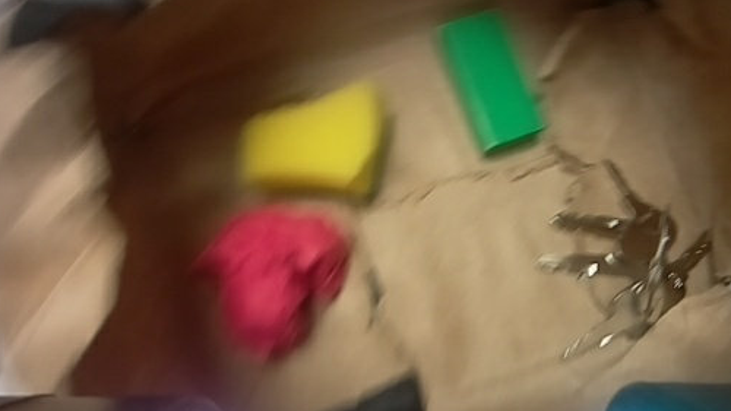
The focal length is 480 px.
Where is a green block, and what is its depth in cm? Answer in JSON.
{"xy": [502, 108], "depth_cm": 21.4}
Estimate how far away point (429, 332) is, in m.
0.215
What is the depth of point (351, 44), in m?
0.229
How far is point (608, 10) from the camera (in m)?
0.224
